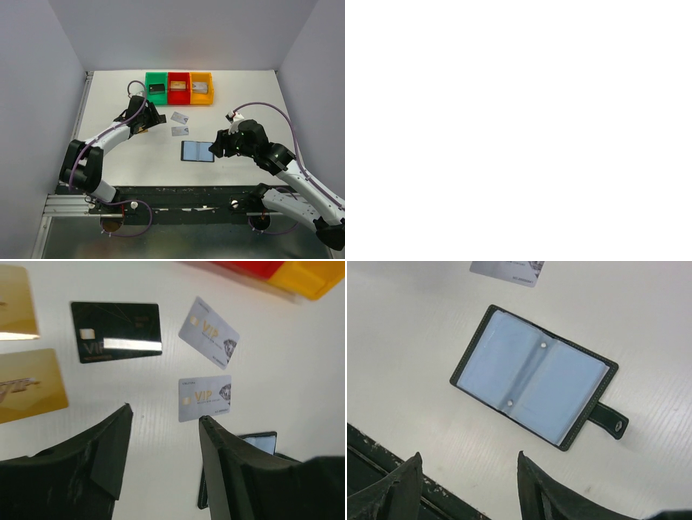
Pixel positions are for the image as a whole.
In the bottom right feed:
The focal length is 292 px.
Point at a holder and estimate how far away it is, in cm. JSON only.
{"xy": [535, 386], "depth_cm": 31.3}
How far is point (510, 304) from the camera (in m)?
0.331
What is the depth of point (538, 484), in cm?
10.3
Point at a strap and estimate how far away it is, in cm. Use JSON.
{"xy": [610, 418], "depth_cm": 28.3}
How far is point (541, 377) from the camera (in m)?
0.310
